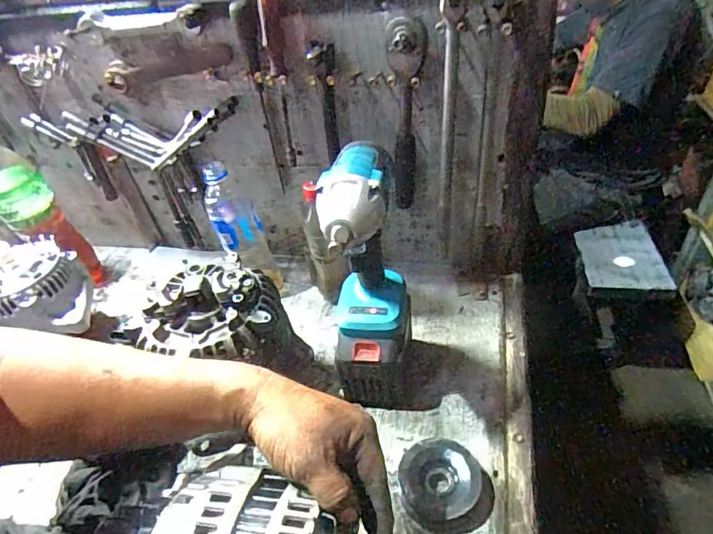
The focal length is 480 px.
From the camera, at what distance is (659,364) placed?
147.8 centimetres

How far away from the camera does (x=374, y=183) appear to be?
15.78 inches

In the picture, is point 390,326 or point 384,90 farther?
point 384,90

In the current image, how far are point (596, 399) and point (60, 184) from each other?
5.195 ft

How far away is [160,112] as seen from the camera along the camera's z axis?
2.185ft

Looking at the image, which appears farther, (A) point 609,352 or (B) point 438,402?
(A) point 609,352

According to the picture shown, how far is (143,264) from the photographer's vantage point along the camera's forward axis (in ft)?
2.697

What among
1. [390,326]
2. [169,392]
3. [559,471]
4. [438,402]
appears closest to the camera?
[169,392]

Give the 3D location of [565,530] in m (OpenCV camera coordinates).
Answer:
(0.612, 0.768, 1.391)

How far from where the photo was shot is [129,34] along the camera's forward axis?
0.580 meters

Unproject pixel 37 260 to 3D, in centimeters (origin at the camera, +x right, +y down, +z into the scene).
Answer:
(-42.5, -0.9, 64.6)

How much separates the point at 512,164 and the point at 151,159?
475 mm

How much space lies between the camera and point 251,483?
377 mm

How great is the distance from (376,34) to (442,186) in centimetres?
22.2

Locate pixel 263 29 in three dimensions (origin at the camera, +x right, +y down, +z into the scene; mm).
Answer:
(-104, -268, 542)

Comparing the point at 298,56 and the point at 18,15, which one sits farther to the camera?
the point at 18,15

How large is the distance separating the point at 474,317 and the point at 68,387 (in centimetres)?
48.1

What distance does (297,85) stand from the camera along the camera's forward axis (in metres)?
0.582

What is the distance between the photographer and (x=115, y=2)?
22.67 inches

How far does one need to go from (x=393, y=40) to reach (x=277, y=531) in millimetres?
471

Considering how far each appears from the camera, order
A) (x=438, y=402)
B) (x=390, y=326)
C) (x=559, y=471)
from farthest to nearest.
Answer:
(x=559, y=471) → (x=438, y=402) → (x=390, y=326)

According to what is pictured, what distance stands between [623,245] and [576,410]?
0.575 meters
